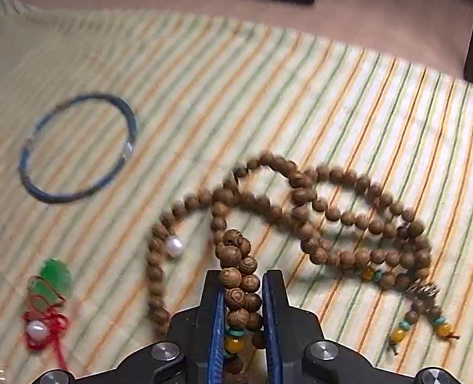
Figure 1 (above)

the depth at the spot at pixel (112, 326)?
Roughly 0.14 metres
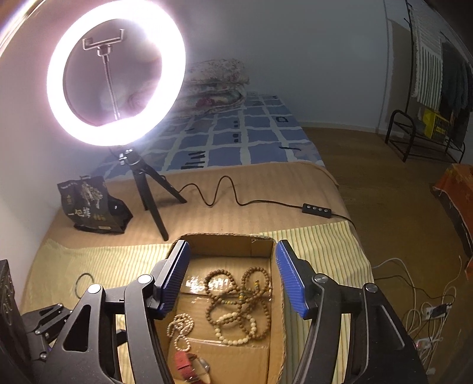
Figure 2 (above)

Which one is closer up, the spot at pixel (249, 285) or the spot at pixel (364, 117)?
The spot at pixel (249, 285)
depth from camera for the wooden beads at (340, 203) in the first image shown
Roughly 0.16 metres
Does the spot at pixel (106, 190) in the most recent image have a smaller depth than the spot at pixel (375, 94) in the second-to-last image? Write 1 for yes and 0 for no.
0
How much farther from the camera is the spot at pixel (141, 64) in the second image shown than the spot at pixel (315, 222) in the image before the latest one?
0.04 metres
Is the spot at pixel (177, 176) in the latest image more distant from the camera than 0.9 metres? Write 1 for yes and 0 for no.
0
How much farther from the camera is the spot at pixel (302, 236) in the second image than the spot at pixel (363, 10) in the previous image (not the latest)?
0.11 metres
